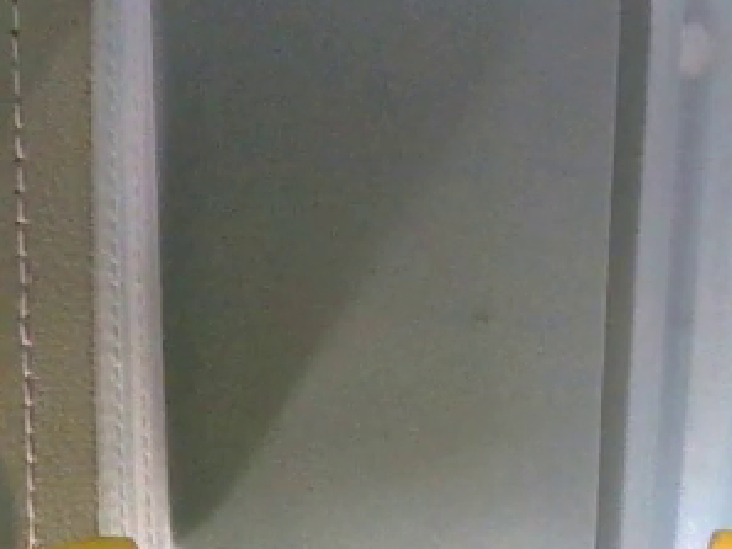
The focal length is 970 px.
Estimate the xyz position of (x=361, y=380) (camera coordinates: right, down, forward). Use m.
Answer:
(0.000, 0.011, 0.102)

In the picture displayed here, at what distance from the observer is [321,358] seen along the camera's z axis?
100 mm

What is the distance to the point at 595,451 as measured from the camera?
0.116m

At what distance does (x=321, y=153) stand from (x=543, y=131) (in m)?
0.025

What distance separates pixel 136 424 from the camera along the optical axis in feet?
0.315

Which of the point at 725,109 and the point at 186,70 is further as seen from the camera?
the point at 725,109

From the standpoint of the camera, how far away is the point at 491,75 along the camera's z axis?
0.100 m

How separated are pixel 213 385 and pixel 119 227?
0.059 feet

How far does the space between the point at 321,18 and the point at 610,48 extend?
33 millimetres

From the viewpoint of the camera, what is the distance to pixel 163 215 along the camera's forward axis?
92mm

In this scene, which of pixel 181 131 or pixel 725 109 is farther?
pixel 725 109

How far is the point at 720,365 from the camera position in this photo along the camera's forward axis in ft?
0.390

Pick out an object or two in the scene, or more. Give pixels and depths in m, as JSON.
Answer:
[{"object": "grey credit card", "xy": [378, 368], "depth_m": 0.103}]

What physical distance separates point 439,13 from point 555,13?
1.4 cm

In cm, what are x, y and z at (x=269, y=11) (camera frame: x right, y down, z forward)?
(-0.9, -2.5, 9.1)

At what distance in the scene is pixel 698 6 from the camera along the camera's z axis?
107 mm

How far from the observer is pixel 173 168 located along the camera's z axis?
9.1 cm
